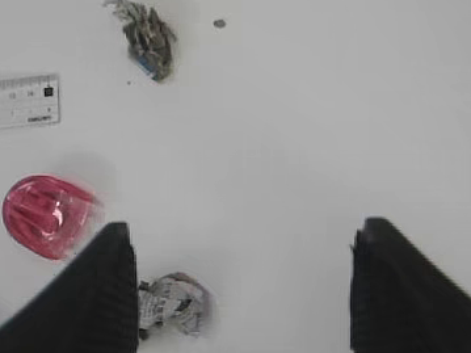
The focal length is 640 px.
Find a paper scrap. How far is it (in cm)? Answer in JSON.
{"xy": [173, 303], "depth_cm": 29.0}
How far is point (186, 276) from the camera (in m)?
0.322
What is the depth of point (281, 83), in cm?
34.1
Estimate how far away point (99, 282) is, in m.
0.091
